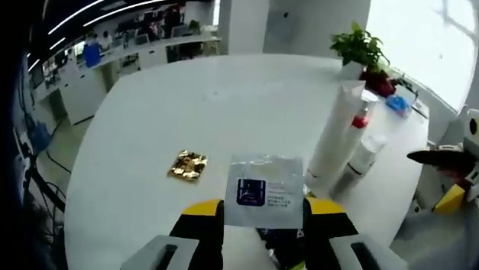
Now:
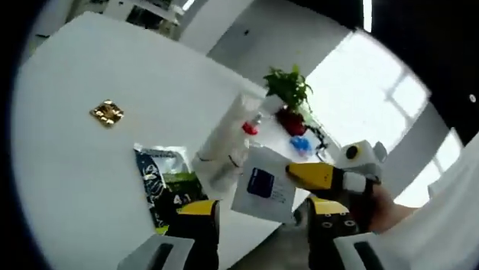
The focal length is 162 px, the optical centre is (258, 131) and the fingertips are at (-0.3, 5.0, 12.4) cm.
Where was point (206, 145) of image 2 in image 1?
[317, 159]
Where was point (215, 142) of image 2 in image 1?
[327, 154]
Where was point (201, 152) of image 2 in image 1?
[313, 168]
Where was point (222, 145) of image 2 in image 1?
[336, 154]
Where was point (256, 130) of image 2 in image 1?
[366, 120]
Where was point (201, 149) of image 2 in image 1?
[312, 165]
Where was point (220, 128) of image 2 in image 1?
[329, 136]
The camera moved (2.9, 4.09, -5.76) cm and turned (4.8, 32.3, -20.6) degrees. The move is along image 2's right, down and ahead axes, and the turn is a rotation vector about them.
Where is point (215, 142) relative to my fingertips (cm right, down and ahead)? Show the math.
Match in image 1: (327, 154)
Lens distortion: too large to triangulate
Depth by eye ≈ 27.8 cm
Right of the camera ≈ -7.6 cm
Down from the camera ≈ 1.9 cm
Offset = (right, down, depth) - fingertips = (-7.6, 1.9, 27.8) - (-0.3, 5.0, 12.4) = (-7.3, -3.1, 15.4) cm
Is that point where the fingertips would close? no
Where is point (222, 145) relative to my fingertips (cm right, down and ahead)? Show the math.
Match in image 1: (336, 154)
Lens distortion: too large to triangulate
Depth by eye ≈ 28.8 cm
Right of the camera = (x - centre x) × depth / focal length = (222 - 258) × 28.8 / 162 = -6.4 cm
Down from the camera = (y - centre y) × depth / focal length = (145 - 131) × 28.8 / 162 = 2.5 cm
Offset = (right, down, depth) - fingertips = (-6.4, 2.5, 28.8) - (-0.3, 5.0, 12.4) = (-6.1, -2.5, 16.4) cm
Is that point where the fingertips would close? no
